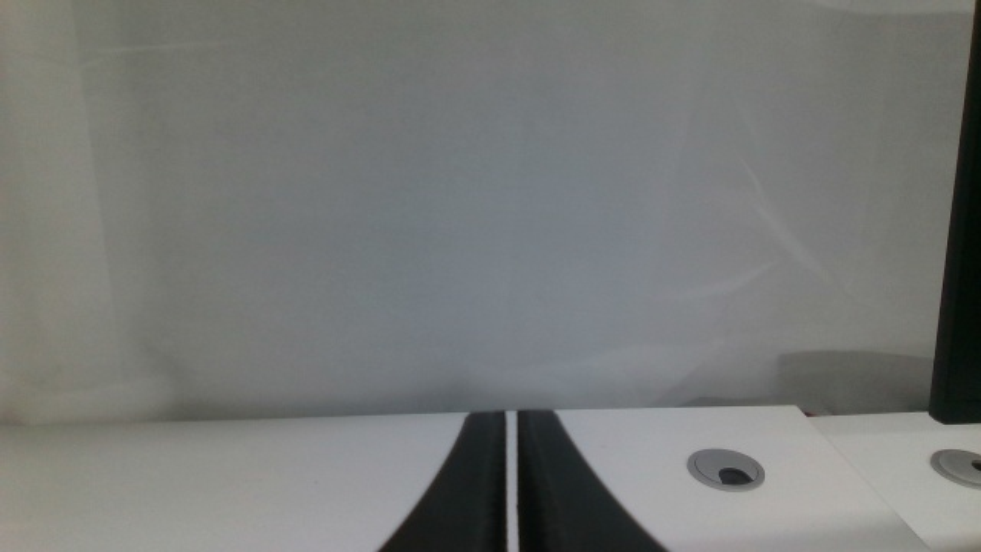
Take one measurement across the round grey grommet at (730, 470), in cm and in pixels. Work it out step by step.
True span: about 5.9 cm
Opposite edges: (687, 465), (764, 475)
Span in pixels = sqrt((764 - 687)^2 + (475 - 465)^2) = 78 px
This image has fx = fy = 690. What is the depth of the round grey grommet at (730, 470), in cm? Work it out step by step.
Depth = focal length * true span / span in pixels = 690 * 5.9 / 78 = 52.2 cm
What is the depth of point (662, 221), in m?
0.619
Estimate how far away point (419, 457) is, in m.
0.565
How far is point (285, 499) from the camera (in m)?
0.513
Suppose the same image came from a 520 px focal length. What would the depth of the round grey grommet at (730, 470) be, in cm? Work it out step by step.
Depth = focal length * true span / span in pixels = 520 * 5.9 / 78 = 39.3 cm
